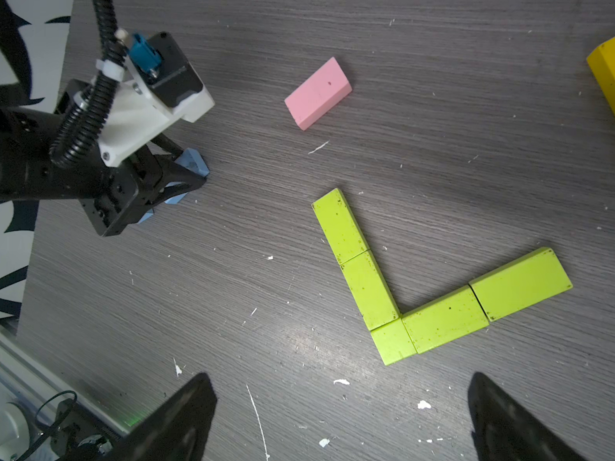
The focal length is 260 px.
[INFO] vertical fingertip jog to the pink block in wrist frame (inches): 3.7 up
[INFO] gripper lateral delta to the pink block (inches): 0.9 left
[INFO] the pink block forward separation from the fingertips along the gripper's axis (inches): 8.3
